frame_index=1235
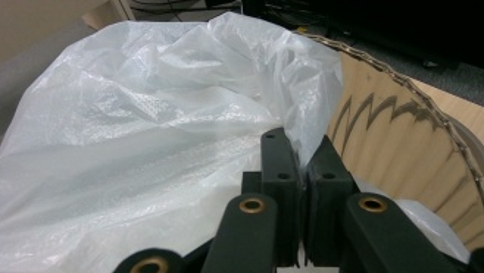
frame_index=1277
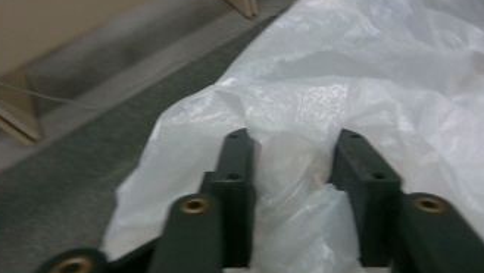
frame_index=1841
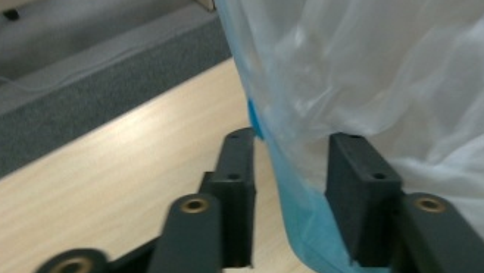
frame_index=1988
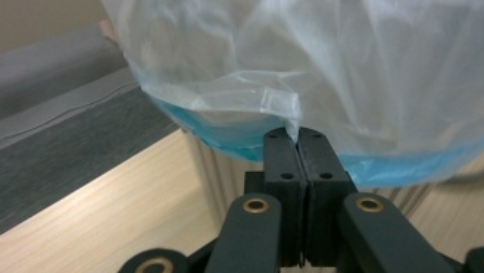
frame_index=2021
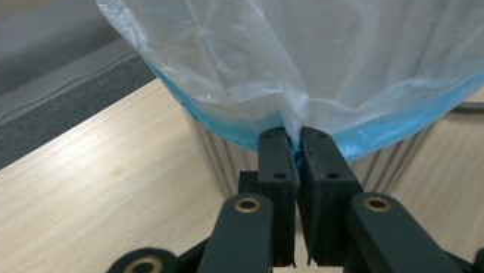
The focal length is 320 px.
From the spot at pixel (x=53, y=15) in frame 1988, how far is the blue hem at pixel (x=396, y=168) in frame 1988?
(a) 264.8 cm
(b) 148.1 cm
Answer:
(b)
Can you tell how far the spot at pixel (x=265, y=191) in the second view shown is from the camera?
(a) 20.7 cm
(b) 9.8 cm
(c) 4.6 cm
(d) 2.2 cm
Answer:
(b)
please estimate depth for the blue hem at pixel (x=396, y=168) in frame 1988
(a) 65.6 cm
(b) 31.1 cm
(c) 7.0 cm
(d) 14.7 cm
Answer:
(d)
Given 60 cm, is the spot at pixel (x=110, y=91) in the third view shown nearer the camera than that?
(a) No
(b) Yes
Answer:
(a)
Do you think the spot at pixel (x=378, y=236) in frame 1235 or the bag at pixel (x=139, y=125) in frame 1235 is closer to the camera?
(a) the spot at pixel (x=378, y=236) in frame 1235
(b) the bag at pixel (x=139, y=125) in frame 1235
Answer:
(a)
